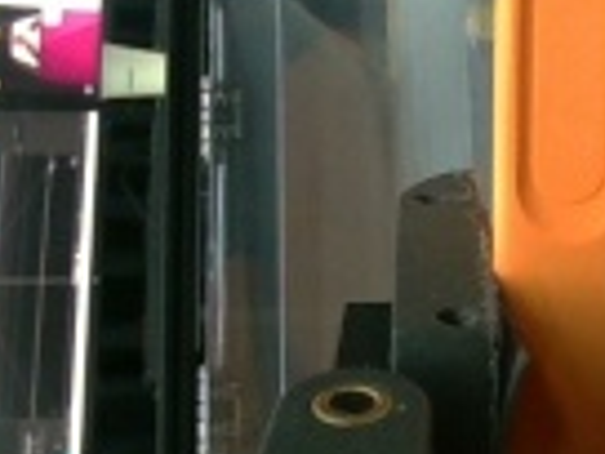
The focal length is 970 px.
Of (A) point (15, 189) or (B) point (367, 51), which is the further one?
(A) point (15, 189)

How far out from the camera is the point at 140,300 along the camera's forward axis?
1833 millimetres

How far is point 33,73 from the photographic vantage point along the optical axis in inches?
70.40

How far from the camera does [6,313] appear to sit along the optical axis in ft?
5.880

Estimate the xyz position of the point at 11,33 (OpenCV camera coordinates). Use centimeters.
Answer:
(-50.4, -34.4, 178.7)

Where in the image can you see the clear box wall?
[353,60]

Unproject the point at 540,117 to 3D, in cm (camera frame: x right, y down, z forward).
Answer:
(2.0, -0.9, 7.8)

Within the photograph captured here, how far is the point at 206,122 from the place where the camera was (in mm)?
357

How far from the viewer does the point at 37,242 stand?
1.805m

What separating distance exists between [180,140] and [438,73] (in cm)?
111.1

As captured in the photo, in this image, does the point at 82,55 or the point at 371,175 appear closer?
the point at 371,175

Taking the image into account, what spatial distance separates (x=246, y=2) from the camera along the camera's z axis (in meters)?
0.362

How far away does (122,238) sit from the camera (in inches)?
72.74

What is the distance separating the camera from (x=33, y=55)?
1789 millimetres

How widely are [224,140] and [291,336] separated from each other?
194mm

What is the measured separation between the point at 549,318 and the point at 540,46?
0.075 feet

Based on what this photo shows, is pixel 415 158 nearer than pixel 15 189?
Yes
